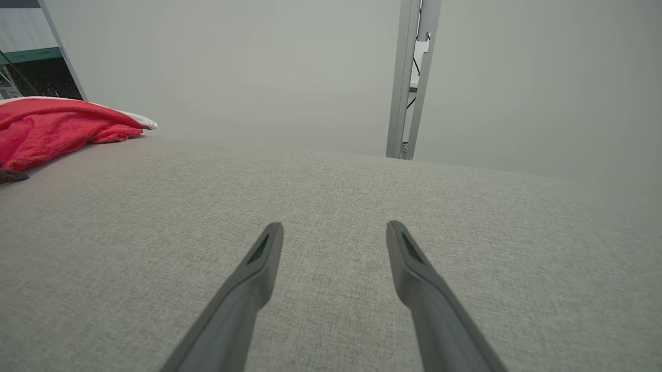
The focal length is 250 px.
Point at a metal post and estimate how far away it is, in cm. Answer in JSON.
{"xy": [405, 77], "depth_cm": 51.4}
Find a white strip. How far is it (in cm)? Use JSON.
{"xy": [143, 123], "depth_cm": 46.8}
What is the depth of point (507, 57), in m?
0.447
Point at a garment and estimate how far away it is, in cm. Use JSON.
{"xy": [46, 128], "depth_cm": 32.3}
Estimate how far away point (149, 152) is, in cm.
34.4
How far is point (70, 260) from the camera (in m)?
0.162
